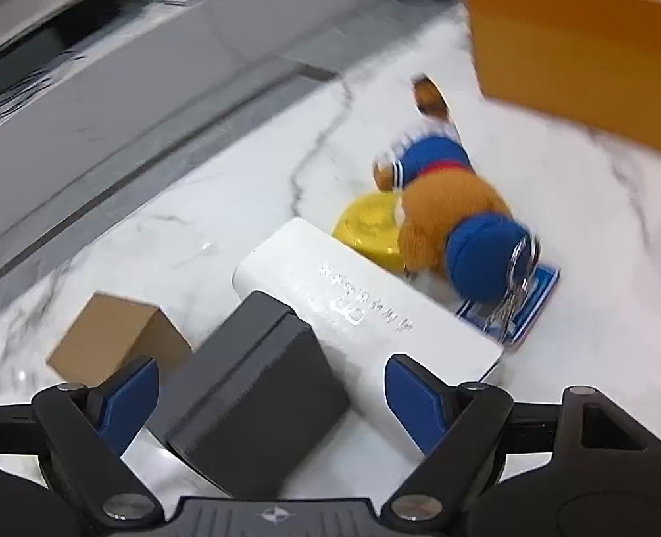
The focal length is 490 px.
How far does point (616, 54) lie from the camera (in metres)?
0.25

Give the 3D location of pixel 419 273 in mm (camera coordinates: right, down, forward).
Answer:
(48, 3, 259)

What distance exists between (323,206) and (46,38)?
1567 mm

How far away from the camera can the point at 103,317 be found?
0.774 ft

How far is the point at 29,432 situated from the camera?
0.08 m

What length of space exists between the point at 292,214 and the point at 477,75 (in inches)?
7.37

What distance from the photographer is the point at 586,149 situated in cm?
29.0

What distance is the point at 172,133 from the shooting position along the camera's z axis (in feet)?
4.52

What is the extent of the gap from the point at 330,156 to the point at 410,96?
94 millimetres

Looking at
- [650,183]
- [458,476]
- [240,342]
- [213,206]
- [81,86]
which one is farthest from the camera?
[81,86]

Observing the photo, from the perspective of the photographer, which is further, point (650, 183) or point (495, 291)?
point (650, 183)

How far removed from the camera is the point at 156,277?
0.32 meters

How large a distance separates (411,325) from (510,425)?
11.6 cm

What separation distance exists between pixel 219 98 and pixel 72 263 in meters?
1.24

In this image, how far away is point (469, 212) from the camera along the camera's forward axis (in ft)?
0.69

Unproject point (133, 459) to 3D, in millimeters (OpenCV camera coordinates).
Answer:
(-98, 99, 224)

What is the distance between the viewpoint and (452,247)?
0.673 ft

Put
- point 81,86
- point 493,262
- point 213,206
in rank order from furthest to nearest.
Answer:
point 81,86, point 213,206, point 493,262

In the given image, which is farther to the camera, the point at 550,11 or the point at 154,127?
the point at 154,127

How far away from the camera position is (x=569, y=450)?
0.234 feet

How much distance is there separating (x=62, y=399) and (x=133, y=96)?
150.0 centimetres

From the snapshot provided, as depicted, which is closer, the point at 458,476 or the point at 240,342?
the point at 458,476

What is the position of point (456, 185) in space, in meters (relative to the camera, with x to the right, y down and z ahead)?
(0.057, -0.037, 0.214)
